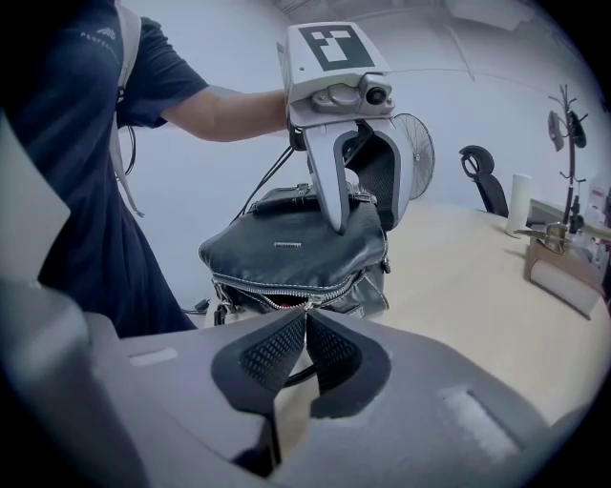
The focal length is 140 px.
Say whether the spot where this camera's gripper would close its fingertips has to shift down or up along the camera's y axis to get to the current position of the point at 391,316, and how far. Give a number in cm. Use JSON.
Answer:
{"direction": "down", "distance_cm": 4.4}

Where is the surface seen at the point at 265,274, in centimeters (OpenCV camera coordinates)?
(-3.8, 3.2, 12.5)

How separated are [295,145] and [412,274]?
264 millimetres

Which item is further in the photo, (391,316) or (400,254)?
(400,254)

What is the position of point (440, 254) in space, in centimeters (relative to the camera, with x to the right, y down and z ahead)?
(28.0, 3.1, 24.0)

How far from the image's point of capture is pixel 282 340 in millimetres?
76

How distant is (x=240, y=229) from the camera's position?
19.4 cm

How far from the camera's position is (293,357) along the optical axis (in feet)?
0.282

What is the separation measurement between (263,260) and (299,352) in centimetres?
8.8

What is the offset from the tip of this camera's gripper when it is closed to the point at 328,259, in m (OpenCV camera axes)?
(0.026, -0.035, 0.020)

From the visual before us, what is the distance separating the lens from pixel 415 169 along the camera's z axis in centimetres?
104.8

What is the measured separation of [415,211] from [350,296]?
1.998ft

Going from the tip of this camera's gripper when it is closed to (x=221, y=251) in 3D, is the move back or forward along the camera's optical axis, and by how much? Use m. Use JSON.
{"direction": "forward", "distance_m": 0.050}

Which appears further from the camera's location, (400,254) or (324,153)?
(400,254)

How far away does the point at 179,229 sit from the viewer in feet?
1.755

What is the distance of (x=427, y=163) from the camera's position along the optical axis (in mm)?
977

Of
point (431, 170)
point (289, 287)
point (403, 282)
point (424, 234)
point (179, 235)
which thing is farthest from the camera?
point (431, 170)

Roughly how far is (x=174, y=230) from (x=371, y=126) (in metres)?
0.781

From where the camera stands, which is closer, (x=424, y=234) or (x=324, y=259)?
(x=324, y=259)

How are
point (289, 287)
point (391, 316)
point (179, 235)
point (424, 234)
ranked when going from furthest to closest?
point (179, 235) → point (424, 234) → point (391, 316) → point (289, 287)

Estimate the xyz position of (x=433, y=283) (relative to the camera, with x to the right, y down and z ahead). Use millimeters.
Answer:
(199, 70, 179)

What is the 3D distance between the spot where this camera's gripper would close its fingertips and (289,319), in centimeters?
1.7

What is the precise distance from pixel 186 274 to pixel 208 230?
24.8 cm

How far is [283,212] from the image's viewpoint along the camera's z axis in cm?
24.0

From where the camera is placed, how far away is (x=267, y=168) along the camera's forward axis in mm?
923

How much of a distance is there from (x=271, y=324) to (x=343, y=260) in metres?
0.076

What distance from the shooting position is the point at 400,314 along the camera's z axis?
0.498 ft
